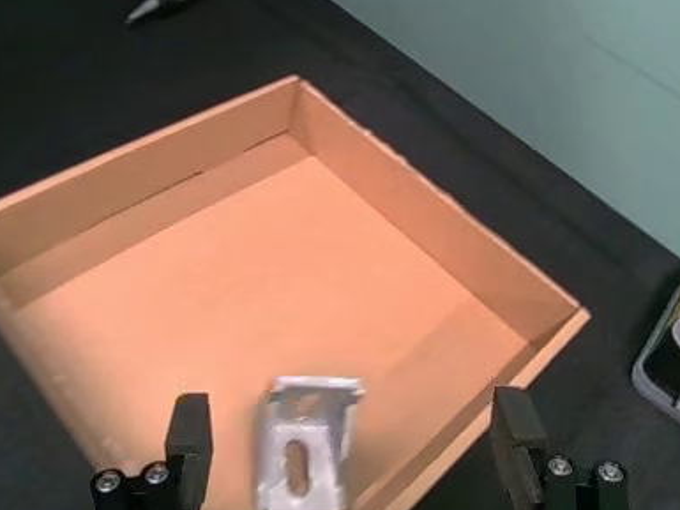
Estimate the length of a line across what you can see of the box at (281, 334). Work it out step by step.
Real span ≈ 19.9 cm
Edge pixels: (103, 156), (431, 484)
Span in the image = √((431 - 103)² + (484 - 156)²) = 464 px
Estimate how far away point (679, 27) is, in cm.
61.4
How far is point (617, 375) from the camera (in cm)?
34.6
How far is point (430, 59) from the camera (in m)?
0.843
